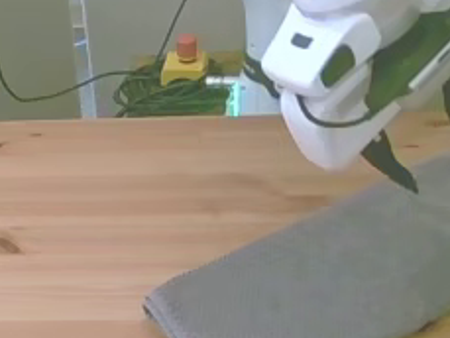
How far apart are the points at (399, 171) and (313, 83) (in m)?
0.157
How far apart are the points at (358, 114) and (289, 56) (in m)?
0.078
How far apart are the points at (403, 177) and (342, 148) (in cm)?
9.0
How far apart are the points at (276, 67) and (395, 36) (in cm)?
9.2
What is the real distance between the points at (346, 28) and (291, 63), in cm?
4.7
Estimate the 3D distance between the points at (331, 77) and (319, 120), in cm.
3.7
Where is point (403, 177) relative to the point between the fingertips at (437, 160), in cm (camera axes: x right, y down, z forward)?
-3.9, 1.6, -2.9
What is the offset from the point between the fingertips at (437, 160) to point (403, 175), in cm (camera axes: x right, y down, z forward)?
-3.9, 1.4, -3.0
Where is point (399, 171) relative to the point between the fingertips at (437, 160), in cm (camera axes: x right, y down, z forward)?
-4.4, 1.1, -3.4
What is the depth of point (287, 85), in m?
0.569
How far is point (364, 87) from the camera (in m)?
0.598
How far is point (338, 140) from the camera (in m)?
0.603
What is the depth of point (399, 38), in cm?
57.5
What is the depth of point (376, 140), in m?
0.633
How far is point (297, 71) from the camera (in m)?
0.559
